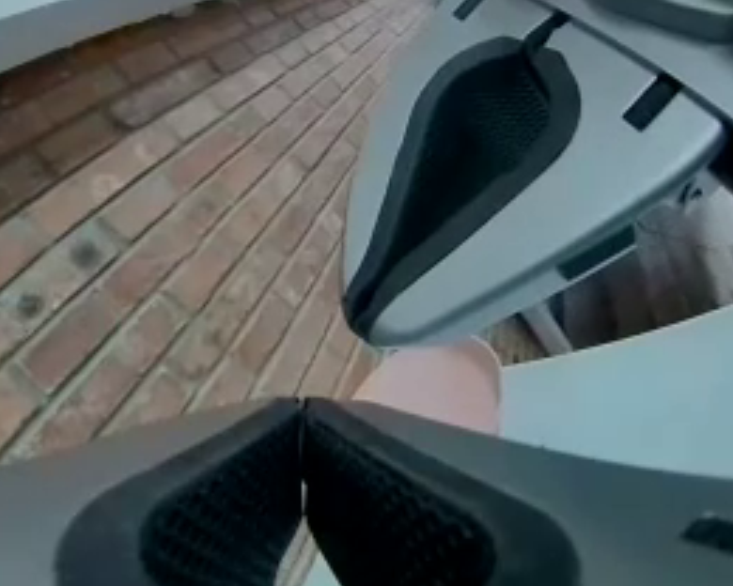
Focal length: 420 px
How far into the scene is the surface at (593,26), counting from the camera?
approximately 8.7 cm
How far into the scene is the surface at (466,164), counting from the camera?
approximately 13.5 cm
How far into the scene is the surface at (565,77), counting from the camera?
approximately 9.4 cm
How far into the scene is the surface at (167,150), counting from the camera?
approximately 57.7 cm
How far into the scene is the surface at (661,280), counting from the camera?
approximately 148.1 cm
How far into the scene is the surface at (21,412), counting from the camera?
approximately 36.4 cm
